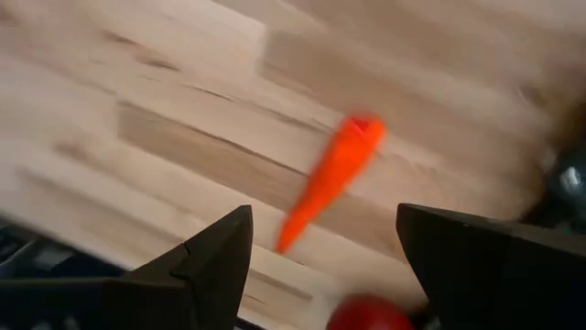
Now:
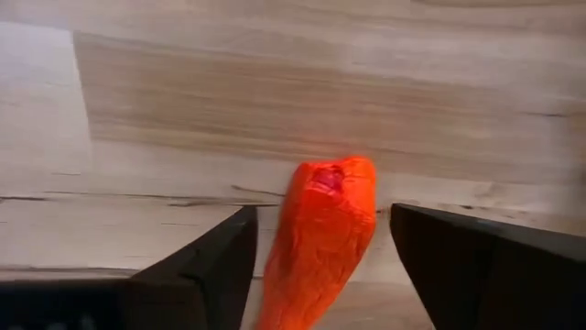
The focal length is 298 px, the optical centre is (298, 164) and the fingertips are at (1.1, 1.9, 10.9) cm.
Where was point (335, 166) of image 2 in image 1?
[365, 122]
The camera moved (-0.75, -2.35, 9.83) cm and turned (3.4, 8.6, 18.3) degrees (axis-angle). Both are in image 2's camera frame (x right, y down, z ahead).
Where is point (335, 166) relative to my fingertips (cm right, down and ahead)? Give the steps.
In image 1: (365, 122)
Lens distortion: small
Corrected for the turn = (365, 122) rotated by (-3.4, -8.6, -18.3) degrees = (306, 129)
Shift in y = 129 − 166 = -37 px
Pixels from centre = 129 − 164 = -35 px
Depth = (focal length × move down − pixels from centre × move ahead) / shift = (298 × (-2.35) − (-35) × 9.83) / (-37) = (-700.3 − (-344.05)) / (-37) = -356.25 / (-37) = 9.6 cm
Right of the camera = (x − centre x) × depth / focal length = (335 − 298) × 9.6 / 298 = 1.2 cm
Down from the camera = (y − centre y) × depth / focal length = (166 − 164) × 9.6 / 298 = 0.1 cm
Offset = (right, down, depth) − fingertips = (1.2, 0.1, 9.6) − (1.1, 1.9, 10.9) = (0.1, -1.8, -1.3) cm
Between the fingers? no
